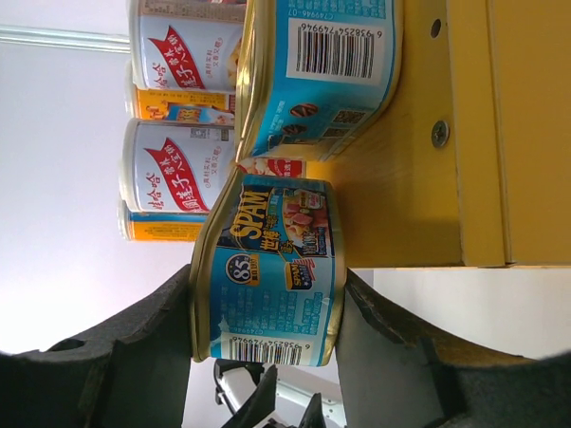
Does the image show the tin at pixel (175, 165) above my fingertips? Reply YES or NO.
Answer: YES.
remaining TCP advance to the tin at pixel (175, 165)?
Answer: 10.0 cm ahead.
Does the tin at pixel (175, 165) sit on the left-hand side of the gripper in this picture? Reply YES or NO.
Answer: YES
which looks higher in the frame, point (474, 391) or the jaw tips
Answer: The jaw tips are higher in the frame.
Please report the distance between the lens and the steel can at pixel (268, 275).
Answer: 11.8 cm from the camera.
